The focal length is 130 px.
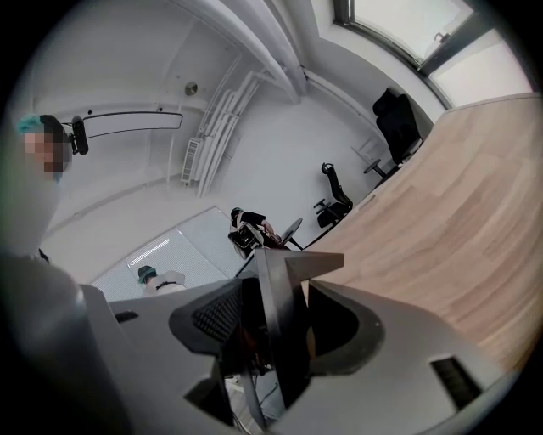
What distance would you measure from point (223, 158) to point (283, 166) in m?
1.502

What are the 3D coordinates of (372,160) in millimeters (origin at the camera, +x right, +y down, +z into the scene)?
(1584, -921, 1638)

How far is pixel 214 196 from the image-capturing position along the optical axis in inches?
124.35

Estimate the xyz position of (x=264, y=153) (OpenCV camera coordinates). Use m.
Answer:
(-0.177, -1.276, 2.369)

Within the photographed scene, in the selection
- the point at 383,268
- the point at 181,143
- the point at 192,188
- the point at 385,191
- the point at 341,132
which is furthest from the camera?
the point at 192,188

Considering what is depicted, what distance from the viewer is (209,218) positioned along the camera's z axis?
108.15 inches

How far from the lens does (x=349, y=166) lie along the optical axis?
1.887 m

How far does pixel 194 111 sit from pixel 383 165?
335.8 centimetres

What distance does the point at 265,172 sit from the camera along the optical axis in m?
2.487

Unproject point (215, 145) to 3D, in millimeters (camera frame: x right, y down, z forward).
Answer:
(-1114, -1386, 2146)

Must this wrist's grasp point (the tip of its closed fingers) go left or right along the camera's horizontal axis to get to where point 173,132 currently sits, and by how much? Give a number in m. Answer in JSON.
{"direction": "left", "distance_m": 1.603}

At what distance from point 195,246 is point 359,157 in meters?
3.299

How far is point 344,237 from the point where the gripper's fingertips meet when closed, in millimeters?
567

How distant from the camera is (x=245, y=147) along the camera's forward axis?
2.467m

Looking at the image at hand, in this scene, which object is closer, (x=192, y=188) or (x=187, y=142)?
(x=187, y=142)

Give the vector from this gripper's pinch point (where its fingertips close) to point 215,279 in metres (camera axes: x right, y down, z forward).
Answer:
(-1.025, 1.030, 1.933)

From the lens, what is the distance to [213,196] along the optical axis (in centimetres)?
314.0

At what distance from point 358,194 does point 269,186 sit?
5.544 feet

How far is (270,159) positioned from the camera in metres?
2.366

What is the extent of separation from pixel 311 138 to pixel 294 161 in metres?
0.502

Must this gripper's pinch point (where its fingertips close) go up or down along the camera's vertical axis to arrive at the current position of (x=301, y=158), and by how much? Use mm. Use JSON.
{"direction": "up", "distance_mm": 1121}

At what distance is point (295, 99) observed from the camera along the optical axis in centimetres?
166.4

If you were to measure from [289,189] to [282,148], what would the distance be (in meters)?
0.784

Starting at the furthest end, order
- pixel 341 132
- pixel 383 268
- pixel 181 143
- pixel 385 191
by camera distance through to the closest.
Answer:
pixel 181 143, pixel 341 132, pixel 385 191, pixel 383 268

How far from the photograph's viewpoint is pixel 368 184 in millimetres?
1859

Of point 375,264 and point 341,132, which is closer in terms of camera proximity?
point 375,264

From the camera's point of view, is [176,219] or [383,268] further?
[176,219]
